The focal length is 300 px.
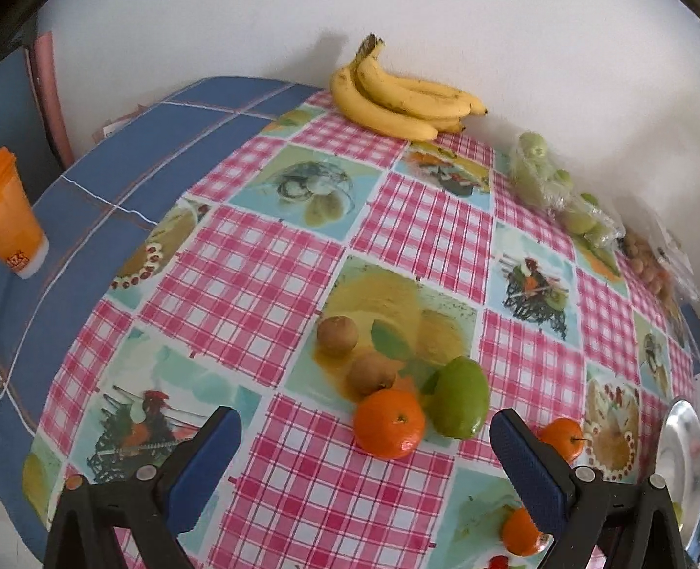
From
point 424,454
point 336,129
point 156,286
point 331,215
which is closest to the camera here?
point 424,454

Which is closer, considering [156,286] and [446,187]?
[156,286]

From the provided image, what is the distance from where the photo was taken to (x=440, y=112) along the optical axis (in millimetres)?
327

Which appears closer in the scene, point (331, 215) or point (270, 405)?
point (270, 405)

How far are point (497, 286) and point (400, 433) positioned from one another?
16.8 centimetres

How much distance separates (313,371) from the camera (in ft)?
0.592

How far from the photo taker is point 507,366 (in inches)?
7.94

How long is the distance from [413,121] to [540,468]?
1.260ft

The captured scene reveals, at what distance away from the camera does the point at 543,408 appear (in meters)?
0.186

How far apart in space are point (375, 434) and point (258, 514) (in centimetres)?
8.4

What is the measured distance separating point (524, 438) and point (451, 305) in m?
0.156

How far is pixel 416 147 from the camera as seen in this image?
0.359m

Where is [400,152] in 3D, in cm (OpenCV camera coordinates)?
(5.8, -16.1, 33.6)

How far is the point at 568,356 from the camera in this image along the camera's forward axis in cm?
21.5

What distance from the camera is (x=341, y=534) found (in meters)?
0.126

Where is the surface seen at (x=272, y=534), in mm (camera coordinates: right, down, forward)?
(-46, 137, 120)

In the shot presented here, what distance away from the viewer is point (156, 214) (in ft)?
0.775

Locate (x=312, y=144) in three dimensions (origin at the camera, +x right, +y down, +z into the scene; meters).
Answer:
(-0.045, -0.163, 0.320)

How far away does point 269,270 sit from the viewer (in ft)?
0.715

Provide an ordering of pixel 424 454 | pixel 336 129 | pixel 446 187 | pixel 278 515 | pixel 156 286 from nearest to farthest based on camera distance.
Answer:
1. pixel 278 515
2. pixel 424 454
3. pixel 156 286
4. pixel 446 187
5. pixel 336 129

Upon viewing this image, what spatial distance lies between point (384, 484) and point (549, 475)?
117 mm

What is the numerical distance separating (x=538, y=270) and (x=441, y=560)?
10.86 inches

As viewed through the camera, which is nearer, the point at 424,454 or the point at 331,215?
the point at 424,454
